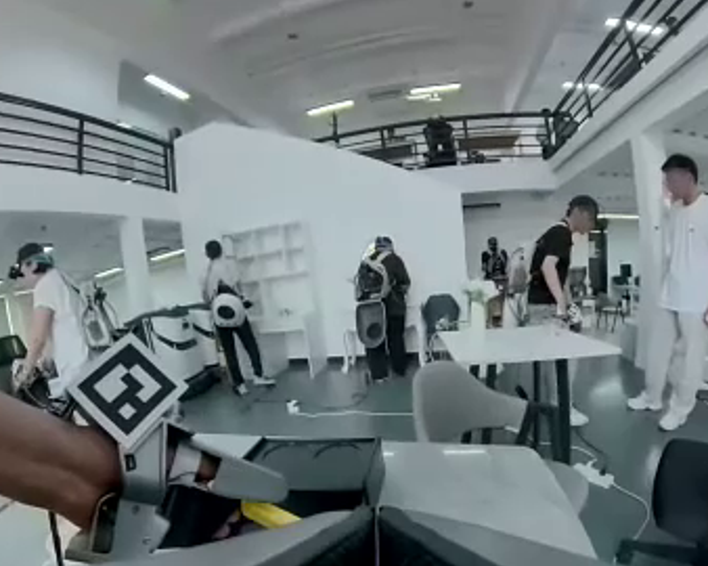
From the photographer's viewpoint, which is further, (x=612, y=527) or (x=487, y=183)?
(x=487, y=183)

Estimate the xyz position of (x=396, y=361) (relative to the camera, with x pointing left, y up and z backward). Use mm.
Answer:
(-472, -856, -3378)

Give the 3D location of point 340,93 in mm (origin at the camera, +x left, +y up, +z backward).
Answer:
(368, 4592, -7431)

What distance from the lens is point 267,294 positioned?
4.128 m

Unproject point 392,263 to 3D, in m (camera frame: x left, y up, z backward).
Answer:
(-0.408, 0.217, -3.381)

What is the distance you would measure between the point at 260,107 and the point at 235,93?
805 mm

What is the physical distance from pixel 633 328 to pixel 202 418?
459.6 cm

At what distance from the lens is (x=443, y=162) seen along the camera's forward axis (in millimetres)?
5306

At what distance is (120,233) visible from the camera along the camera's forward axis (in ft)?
12.136

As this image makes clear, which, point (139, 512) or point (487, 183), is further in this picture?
point (487, 183)

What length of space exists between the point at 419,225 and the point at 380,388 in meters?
1.971

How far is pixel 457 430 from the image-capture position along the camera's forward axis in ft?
3.045

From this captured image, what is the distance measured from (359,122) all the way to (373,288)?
5.861m

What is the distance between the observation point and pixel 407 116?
291.90 inches

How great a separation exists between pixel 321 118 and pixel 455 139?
380.7cm

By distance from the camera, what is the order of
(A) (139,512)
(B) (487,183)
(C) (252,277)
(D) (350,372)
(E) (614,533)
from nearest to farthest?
1. (A) (139,512)
2. (E) (614,533)
3. (D) (350,372)
4. (C) (252,277)
5. (B) (487,183)

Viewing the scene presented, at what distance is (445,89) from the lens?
277.01 inches

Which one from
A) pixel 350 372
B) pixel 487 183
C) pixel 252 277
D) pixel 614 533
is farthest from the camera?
pixel 487 183

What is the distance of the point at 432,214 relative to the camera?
3740 mm

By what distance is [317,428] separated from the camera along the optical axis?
231.4cm

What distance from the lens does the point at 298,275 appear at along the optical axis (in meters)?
4.036

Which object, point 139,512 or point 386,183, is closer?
point 139,512

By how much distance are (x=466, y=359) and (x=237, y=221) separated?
12.628 ft
